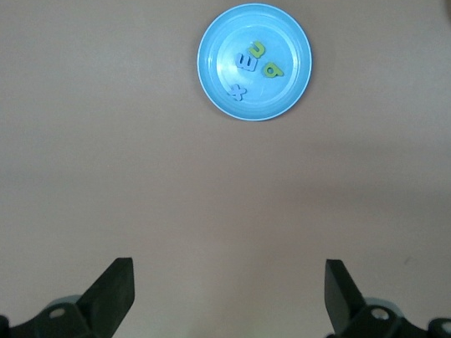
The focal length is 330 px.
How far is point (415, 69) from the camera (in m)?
0.583
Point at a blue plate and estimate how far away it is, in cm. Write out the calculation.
Pixel: (255, 54)
Edge pixels: (254, 3), (254, 120)
Size in pixels = 120 - 3 = 117 px
Actual size ~ 19.9 cm
Distance from the camera = focal length * actual size / size in pixels = 330 * 19.9 / 117 = 56.1 cm
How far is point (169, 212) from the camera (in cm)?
64.1
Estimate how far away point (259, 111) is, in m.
0.589
